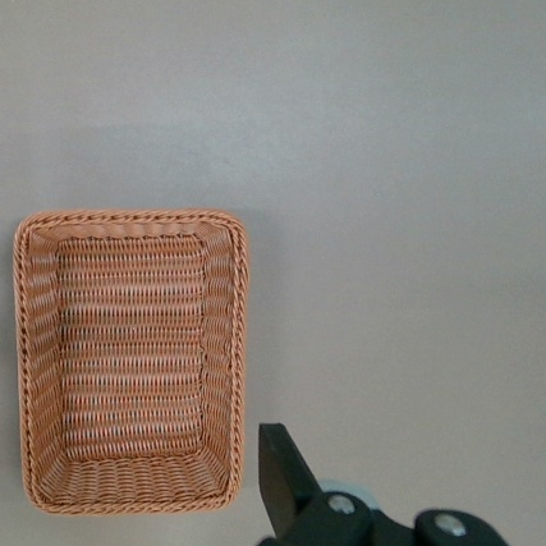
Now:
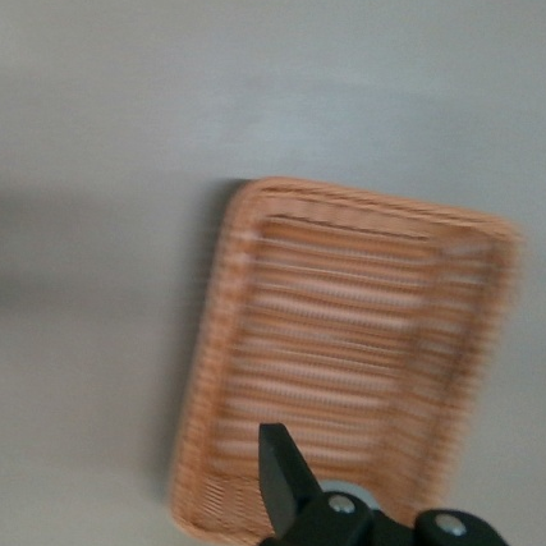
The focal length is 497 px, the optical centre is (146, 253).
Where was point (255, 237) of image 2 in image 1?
[51, 260]
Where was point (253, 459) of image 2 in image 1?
[100, 441]
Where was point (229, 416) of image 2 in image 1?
[70, 409]
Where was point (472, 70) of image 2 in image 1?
[196, 99]
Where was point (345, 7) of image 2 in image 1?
[84, 70]
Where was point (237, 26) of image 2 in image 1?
[4, 101]
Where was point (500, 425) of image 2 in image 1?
[300, 376]
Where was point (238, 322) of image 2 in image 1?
[59, 331]
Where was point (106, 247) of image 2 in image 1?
out of view
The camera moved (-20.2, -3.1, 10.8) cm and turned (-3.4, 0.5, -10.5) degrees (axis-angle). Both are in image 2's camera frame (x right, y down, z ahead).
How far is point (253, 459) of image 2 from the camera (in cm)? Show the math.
Match in image 1: (100, 441)
Lens distortion: small
With the camera's turn undone = (100, 441) rotated by (3.4, -0.5, 10.5) degrees = (66, 397)
Parallax in x = 66 - 253 = -187 px
Pixels from centre = 66 - 146 = -80 px
Depth = (focal length * move right - pixels from centre * move ahead) / parallax = (497 * (-20.2) - (-80) * 10.8) / (-187) = (-10039.4 - (-864)) / (-187) = -9175.4 / (-187) = 49.1 cm
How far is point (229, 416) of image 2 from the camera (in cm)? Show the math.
Match in image 1: (70, 409)
Lens distortion: small
With the camera's turn undone = (70, 409) rotated by (3.4, -0.5, 10.5) degrees = (43, 361)
Parallax in x = 43 - 229 = -186 px
Pixels from centre = 43 - 146 = -103 px
Depth = (focal length * move right - pixels from centre * move ahead) / parallax = (497 * (-20.2) - (-103) * 10.8) / (-186) = (-10039.4 - (-1112.4)) / (-186) = -8927 / (-186) = 48.0 cm
